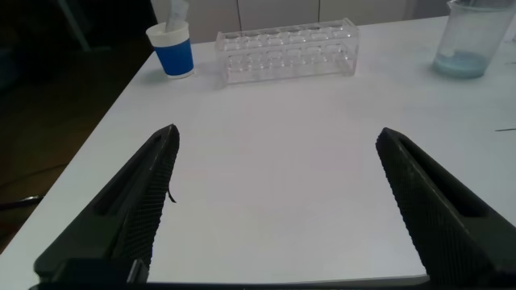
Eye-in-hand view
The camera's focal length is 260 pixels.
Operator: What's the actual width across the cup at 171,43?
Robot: 6.2 centimeters
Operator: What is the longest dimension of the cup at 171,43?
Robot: 8.7 centimeters
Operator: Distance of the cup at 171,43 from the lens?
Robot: 46.7 centimeters
